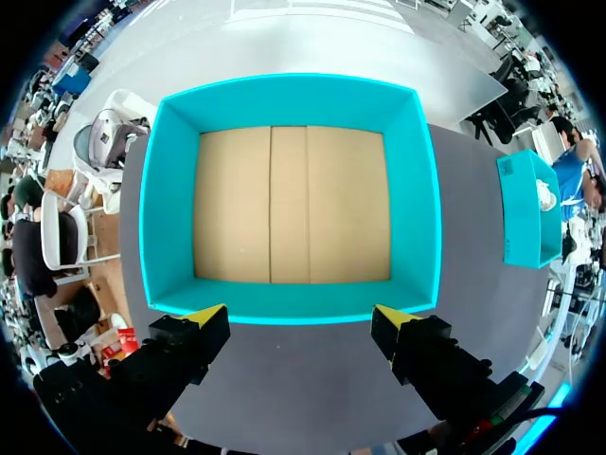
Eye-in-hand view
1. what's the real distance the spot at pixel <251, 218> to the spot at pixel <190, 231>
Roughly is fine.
I'd say 12 cm.
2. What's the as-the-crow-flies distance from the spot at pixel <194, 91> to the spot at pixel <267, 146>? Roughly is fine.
~16 cm
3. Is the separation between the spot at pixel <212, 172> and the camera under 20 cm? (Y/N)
N
